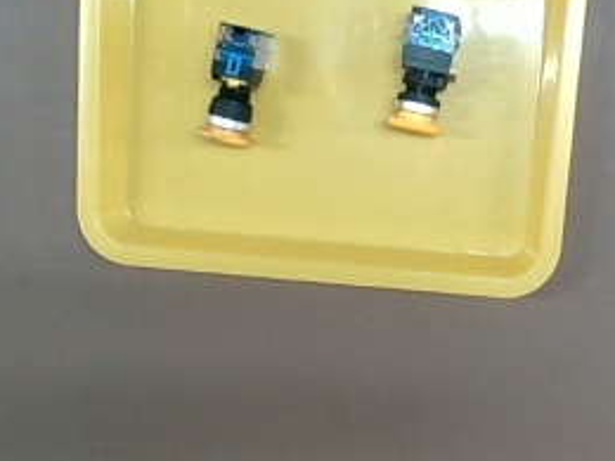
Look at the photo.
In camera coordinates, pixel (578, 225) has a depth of 62 centimetres.
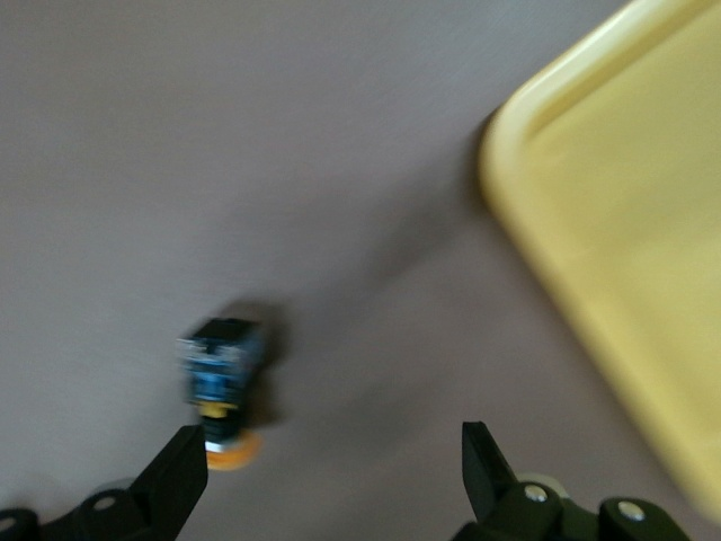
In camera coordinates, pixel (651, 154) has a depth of 21 centimetres.
